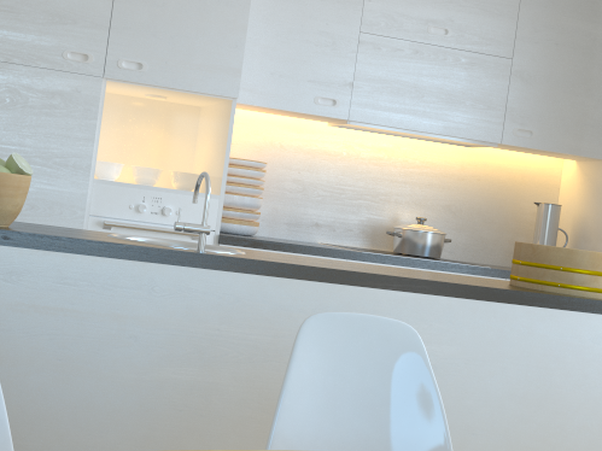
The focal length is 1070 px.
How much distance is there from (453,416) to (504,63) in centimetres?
267

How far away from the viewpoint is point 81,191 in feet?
14.5

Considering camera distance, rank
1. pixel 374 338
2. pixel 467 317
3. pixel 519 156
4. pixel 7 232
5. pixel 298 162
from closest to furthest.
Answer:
pixel 374 338 < pixel 7 232 < pixel 467 317 < pixel 298 162 < pixel 519 156

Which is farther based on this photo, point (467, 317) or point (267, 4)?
point (267, 4)

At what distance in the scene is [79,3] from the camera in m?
4.39

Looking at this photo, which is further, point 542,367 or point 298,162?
point 298,162

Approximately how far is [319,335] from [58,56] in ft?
8.64

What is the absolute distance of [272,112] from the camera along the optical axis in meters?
5.12

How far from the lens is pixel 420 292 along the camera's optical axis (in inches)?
118

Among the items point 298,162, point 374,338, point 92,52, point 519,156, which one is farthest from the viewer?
point 519,156

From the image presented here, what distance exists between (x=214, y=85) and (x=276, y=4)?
56cm

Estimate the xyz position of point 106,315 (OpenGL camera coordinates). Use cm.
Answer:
(-49, -23, -269)

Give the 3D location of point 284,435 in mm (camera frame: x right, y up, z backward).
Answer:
(-34, -401, -2053)

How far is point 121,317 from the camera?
8.88ft

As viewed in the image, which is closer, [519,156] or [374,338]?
[374,338]

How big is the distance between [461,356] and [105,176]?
2.23 metres

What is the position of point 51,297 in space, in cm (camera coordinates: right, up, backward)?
(-63, -18, -264)

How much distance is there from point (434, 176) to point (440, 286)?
2.68 meters

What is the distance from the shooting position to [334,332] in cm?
215

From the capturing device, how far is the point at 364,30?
5038 mm

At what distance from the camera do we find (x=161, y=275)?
2735 mm

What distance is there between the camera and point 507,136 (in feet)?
17.5

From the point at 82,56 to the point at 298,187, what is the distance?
1.42 m
